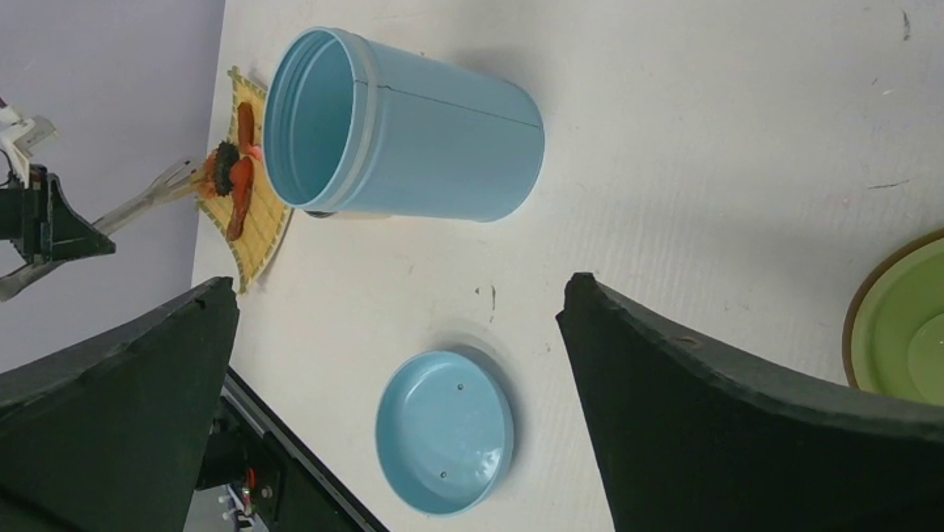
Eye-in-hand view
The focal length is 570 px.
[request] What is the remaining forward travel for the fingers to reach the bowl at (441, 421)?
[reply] Roughly 0.075 meters ahead of the tips.
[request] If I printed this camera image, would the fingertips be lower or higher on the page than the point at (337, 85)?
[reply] In the camera image, the fingertips appear lower than the point at (337, 85).
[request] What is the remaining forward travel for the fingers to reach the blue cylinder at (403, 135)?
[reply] Roughly 0.151 meters ahead of the tips.
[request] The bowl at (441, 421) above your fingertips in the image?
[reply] No.
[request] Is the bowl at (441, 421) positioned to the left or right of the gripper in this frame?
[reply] The bowl at (441, 421)? right.
